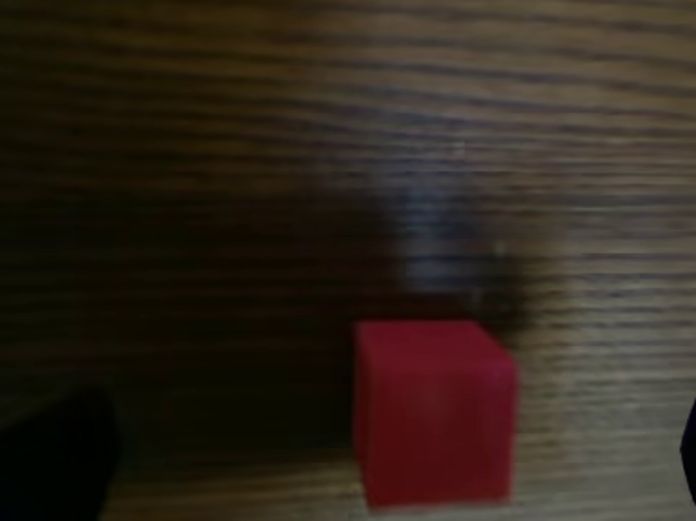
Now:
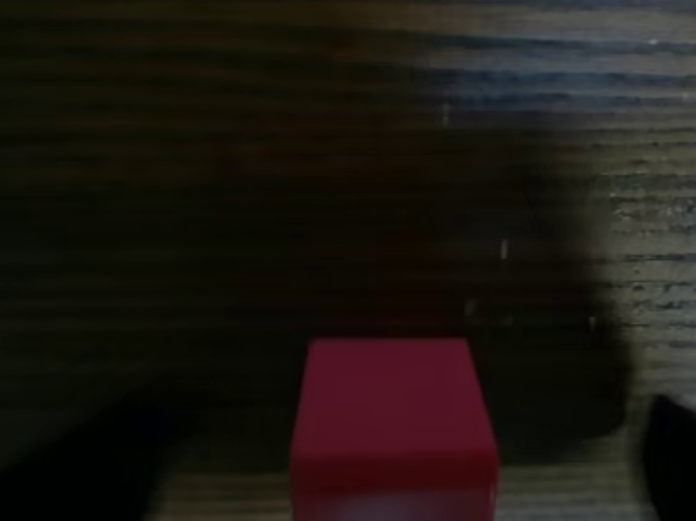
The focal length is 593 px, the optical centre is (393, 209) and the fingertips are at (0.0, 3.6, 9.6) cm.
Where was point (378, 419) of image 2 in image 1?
[427, 352]
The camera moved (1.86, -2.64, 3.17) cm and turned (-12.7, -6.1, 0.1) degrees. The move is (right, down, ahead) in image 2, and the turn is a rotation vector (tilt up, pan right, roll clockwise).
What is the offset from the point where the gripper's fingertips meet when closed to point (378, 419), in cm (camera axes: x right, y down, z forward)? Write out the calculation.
In image 1: (427, 352)
Lens distortion: small
Without the rotation = (427, 352) rotated by (12.7, 6.1, -0.1) degrees = (490, 219)
Parallax in y = 219 - 419 = -200 px
Pixels from centre = 219 - 209 = 10 px
Depth = (focal length * move down - pixels from centre * move ahead) / parallax = (593 * (-2.64) - 10 * 3.17) / (-200) = (-1565.52 - 31.7) / (-200) = -1597.22 / (-200) = 8.0 cm
Right of the camera = (x - centre x) * depth / focal length = (378 - 393) * 8.0 / 593 = -0.2 cm
Down from the camera = (y - centre y) * depth / focal length = (419 - 209) * 8.0 / 593 = 2.8 cm
From the fingertips = (right, down, depth) - fingertips = (-0.2, 2.8, 8.0) - (0.0, 3.6, 9.6) = (-0.2, -0.8, -1.6) cm
Is that point where the fingertips would close? maybe
